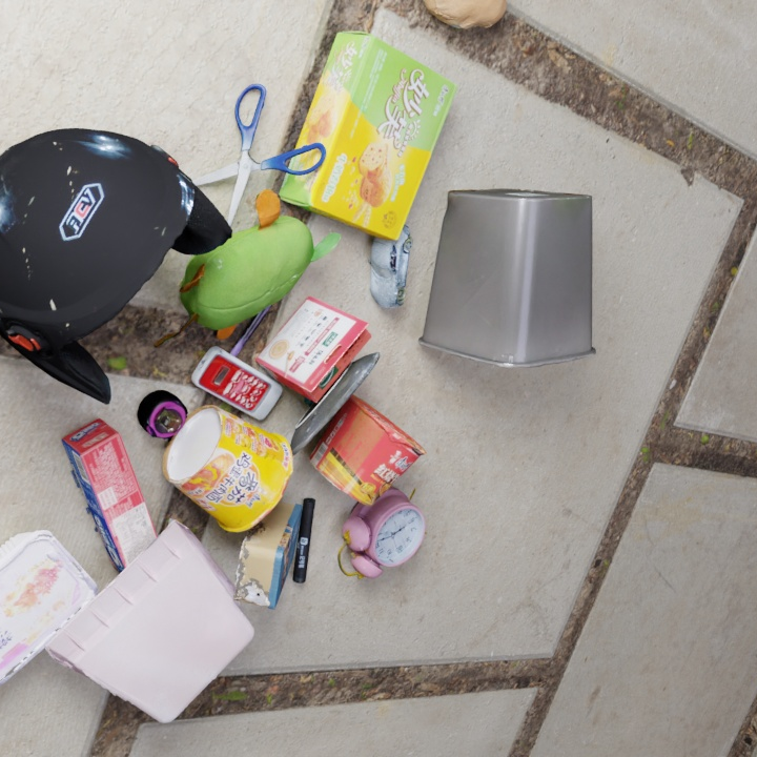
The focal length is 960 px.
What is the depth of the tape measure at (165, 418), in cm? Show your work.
Endpoints: (143, 397), (178, 431)
Actual span ≈ 5.9 cm
Span in the image = sqrt((178 - 143)^2 + (431 - 397)^2) = 49 px
Distance = focal length * actual span / span in the image = 960 * 5.9 / 49 = 115.6 cm
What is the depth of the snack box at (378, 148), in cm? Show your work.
Endpoints: (400, 51), (336, 219)
Actual span ≈ 22.0 cm
Span in the image = sqrt((400 - 336)^2 + (219 - 51)^2) = 180 px
Distance = focal length * actual span / span in the image = 960 * 22.0 / 180 = 117.3 cm
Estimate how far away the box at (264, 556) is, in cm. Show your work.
Endpoints: (283, 503), (266, 607)
Actual span ≈ 14.0 cm
Span in the image = sqrt((283 - 266)^2 + (607 - 503)^2) = 105 px
Distance = focal length * actual span / span in the image = 960 * 14.0 / 105 = 128.0 cm
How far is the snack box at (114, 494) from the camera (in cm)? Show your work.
Endpoints: (84, 424), (134, 558)
Actual span ≈ 17.2 cm
Span in the image = sqrt((134 - 84)^2 + (558 - 424)^2) = 143 px
Distance = focal length * actual span / span in the image = 960 * 17.2 / 143 = 115.5 cm
